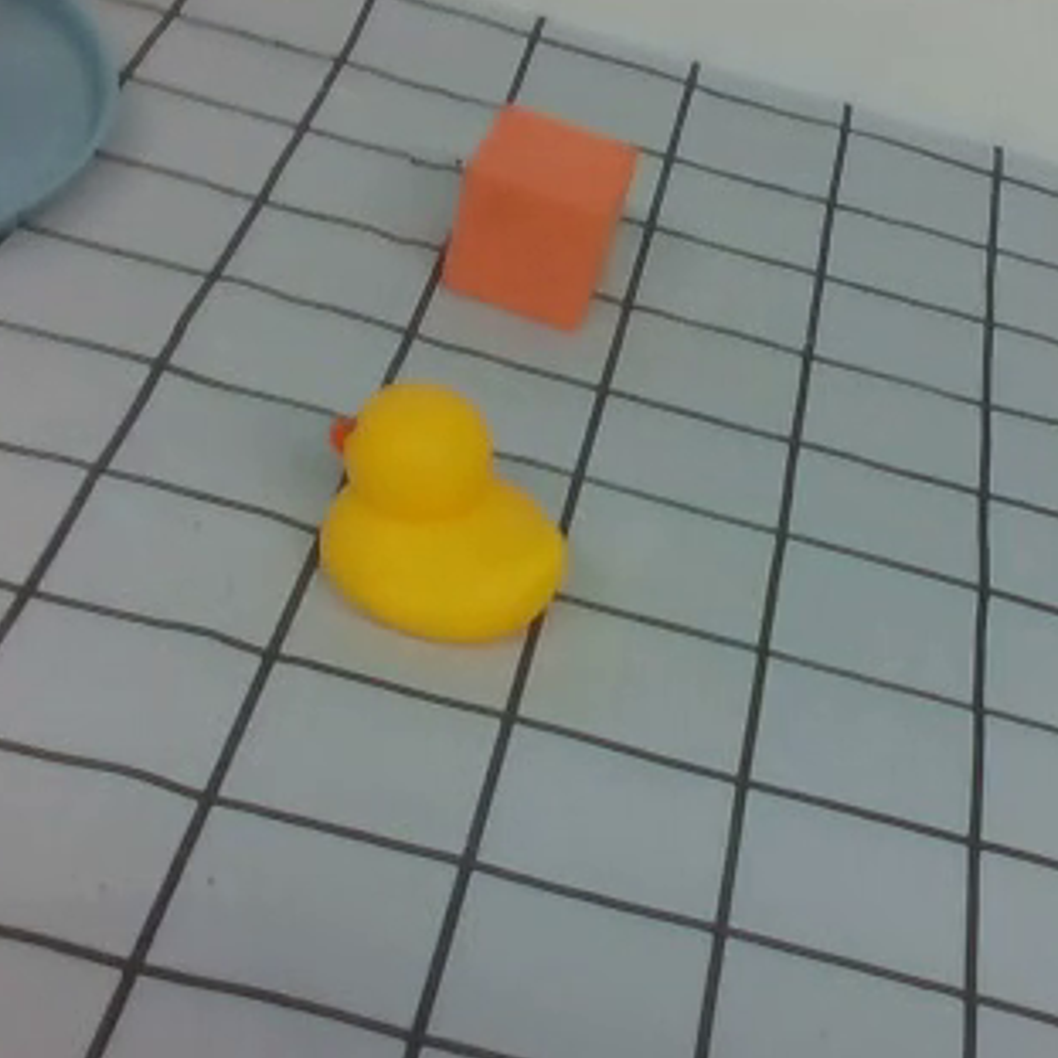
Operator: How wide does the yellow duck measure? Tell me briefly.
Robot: The width across the yellow duck works out to 4.0 cm.
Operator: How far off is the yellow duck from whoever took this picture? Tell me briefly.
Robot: The camera sees the yellow duck at a depth of 40.4 cm.
